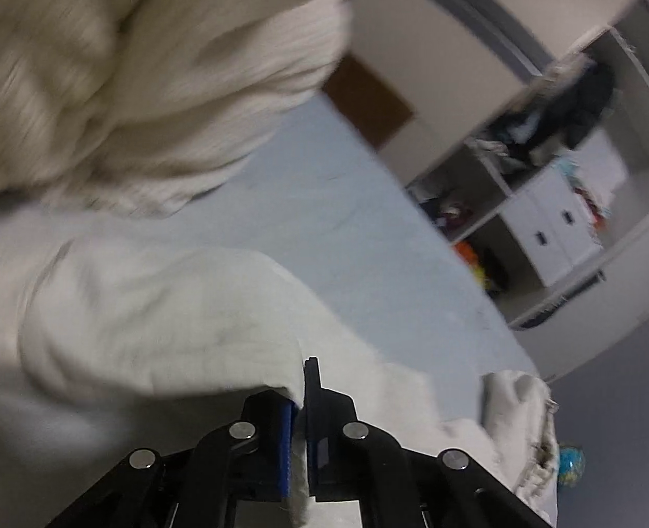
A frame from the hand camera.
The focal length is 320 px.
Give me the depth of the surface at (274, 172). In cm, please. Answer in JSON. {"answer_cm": 51.4}
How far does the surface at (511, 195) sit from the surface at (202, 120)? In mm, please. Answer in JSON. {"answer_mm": 1483}
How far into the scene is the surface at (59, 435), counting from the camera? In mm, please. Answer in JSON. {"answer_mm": 117}
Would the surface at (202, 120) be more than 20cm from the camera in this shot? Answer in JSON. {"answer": true}
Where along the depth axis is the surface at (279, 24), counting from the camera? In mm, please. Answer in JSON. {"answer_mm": 227}
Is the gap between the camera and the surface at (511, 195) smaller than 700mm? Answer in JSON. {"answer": false}
